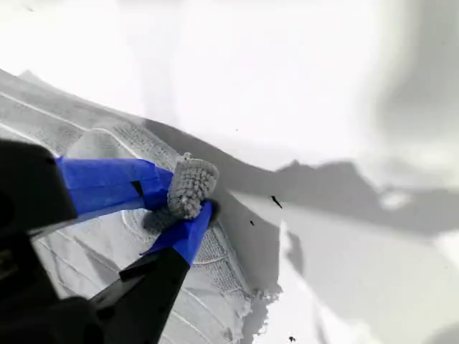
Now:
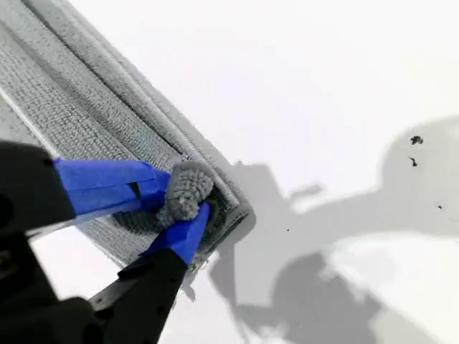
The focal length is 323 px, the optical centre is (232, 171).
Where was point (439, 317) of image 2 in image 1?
out of view
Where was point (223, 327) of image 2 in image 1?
out of view
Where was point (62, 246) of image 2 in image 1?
out of view
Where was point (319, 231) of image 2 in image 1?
out of view
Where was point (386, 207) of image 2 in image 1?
out of view
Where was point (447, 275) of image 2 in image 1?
out of view
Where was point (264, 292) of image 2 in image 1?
out of view
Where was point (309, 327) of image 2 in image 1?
out of view
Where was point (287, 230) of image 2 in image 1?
out of view
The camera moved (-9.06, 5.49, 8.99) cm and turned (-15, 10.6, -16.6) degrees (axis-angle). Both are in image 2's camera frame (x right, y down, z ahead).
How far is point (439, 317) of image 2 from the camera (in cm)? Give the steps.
Match in image 1: out of view, so can't triangulate
Estimated depth: about 14.4 cm
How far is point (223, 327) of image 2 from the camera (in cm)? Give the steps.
Match in image 1: out of view, so can't triangulate
Estimated depth: about 18.7 cm
